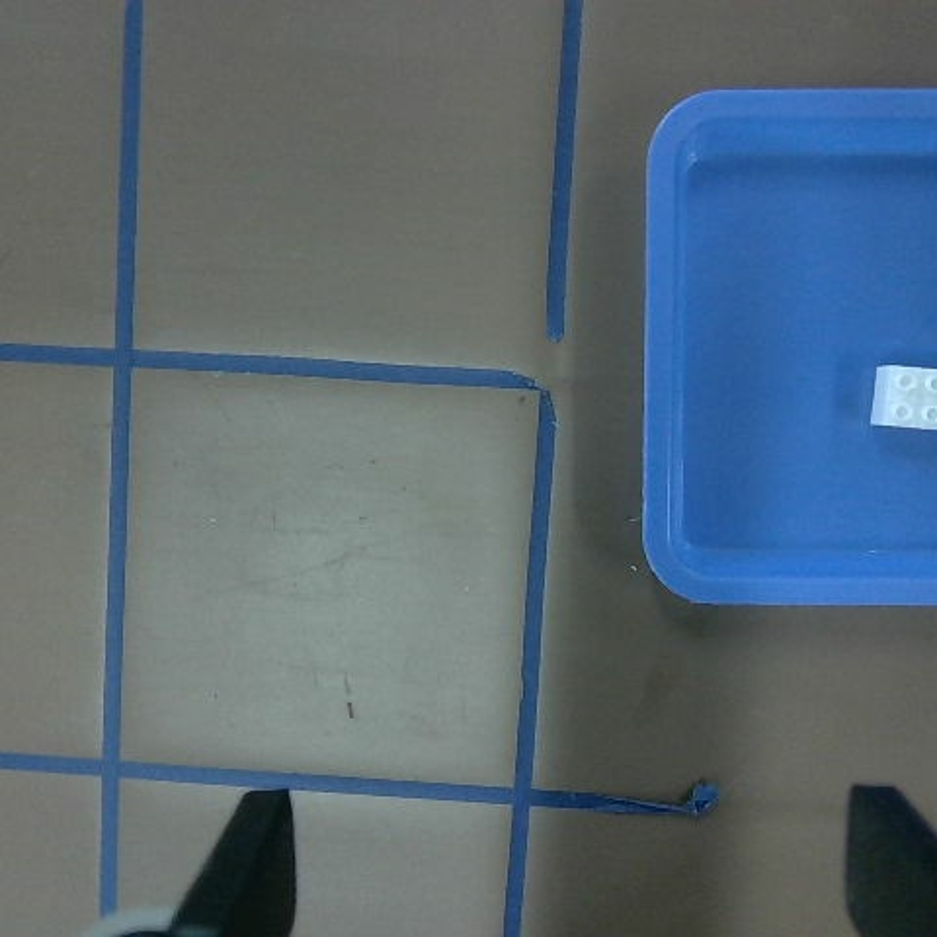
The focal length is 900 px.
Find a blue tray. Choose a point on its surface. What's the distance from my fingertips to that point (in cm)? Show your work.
Where the fingertips would meet: at (574, 796), depth ≈ 16.0 cm
Blue tray: at (840, 233), depth ≈ 49.1 cm
Ahead = object depth - fingertip depth = 49.1 - 16.0 = 33.1 cm
Right of the fingertips ≈ 16.9 cm
Down from the fingertips ≈ -18.6 cm
Distance = sqrt(ahead^2 + right^2 + down^2) = sqrt(33.1^2 + 16.9^2 + (-18.6)^2) = 41.6 cm
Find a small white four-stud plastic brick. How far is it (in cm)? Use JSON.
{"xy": [914, 399], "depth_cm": 47.9}
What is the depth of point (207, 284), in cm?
50.7
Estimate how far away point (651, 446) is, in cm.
47.4
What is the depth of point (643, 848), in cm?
52.6
